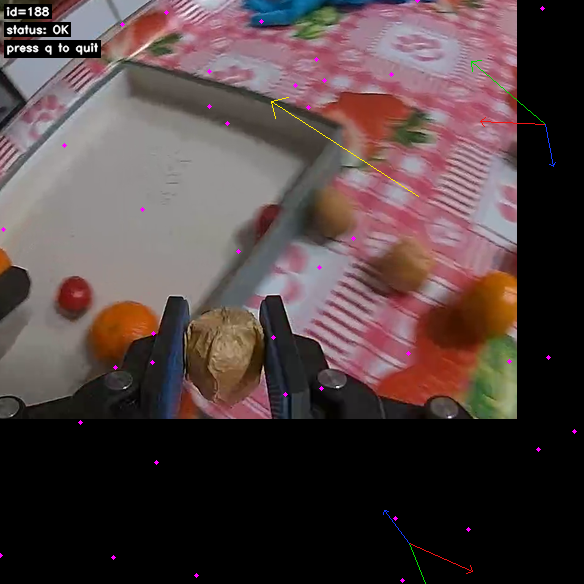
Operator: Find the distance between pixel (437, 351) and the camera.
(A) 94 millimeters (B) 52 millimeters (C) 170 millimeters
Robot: C
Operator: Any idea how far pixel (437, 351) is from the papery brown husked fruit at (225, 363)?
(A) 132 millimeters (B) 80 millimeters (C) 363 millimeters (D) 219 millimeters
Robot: A
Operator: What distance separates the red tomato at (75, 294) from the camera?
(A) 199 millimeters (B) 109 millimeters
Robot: A
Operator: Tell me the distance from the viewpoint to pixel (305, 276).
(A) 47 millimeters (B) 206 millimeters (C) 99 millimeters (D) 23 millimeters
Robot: B
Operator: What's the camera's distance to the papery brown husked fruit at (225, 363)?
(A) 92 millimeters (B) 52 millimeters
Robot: A
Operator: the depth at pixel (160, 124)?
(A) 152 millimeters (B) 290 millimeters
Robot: B
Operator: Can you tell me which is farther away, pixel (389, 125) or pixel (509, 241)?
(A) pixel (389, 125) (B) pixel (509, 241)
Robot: A
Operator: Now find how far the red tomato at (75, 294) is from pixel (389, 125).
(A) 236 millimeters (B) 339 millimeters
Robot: A
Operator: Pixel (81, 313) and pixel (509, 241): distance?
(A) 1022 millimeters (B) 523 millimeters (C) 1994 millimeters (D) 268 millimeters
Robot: D
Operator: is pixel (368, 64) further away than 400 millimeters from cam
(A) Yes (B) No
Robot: B
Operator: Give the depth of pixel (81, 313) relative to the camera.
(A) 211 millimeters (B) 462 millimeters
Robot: A
